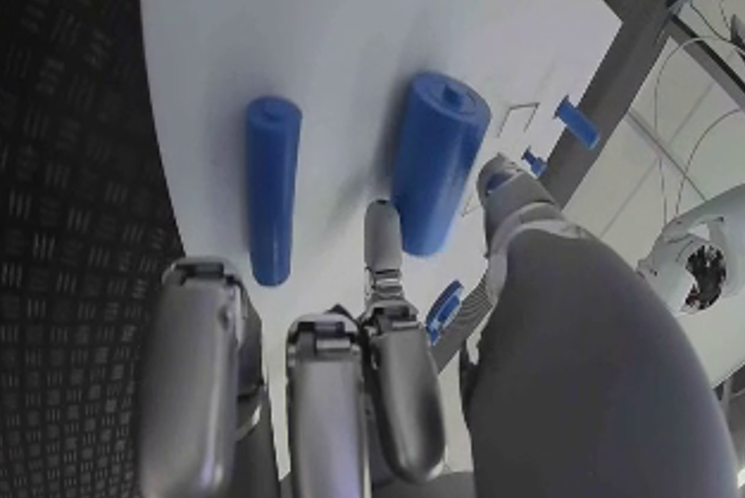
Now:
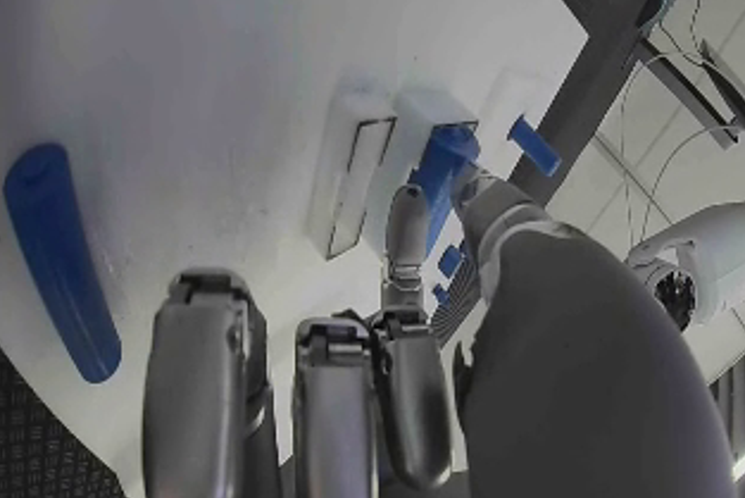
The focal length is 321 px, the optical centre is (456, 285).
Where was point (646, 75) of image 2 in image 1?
[679, 52]
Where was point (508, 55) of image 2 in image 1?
[555, 46]
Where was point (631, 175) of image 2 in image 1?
[665, 151]
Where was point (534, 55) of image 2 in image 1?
[575, 44]
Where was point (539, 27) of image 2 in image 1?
[579, 20]
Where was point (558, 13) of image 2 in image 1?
[595, 6]
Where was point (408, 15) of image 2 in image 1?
[488, 21]
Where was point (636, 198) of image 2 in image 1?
[670, 175]
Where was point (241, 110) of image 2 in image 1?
[377, 90]
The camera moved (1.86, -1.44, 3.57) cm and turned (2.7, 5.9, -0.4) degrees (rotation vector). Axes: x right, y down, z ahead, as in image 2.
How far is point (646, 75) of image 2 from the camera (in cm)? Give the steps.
In image 1: (679, 52)
Lens distortion: too large to triangulate
Depth by eye: about 109.8 cm
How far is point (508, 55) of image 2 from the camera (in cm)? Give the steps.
In image 1: (555, 46)
Lens distortion: too large to triangulate
Depth by eye: about 17.0 cm
